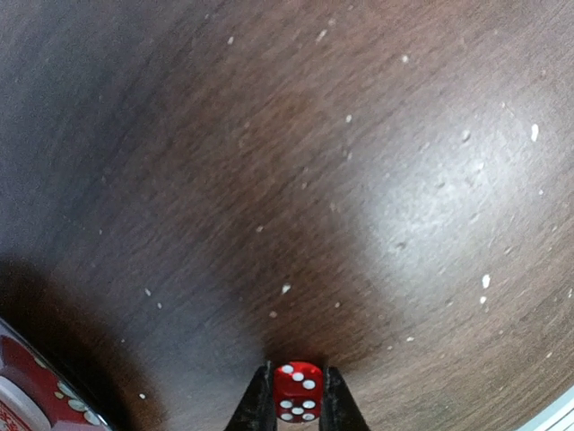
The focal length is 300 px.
Camera distance of point (144, 180), in cm? 8 cm.
Camera distance of the red die seen at (298, 382), in cm? 9 cm.
Camera distance of point (193, 388), in cm? 10 cm.
Camera distance of point (512, 357), in cm? 10 cm.
Camera distance of point (479, 227), in cm? 8 cm.
Camera distance of point (114, 85), in cm? 7 cm.
Is it more than 10 cm from the camera to point (371, 29)? (yes/no) No.
Depth estimate for point (375, 84), please. Measure in cm. 7 cm.
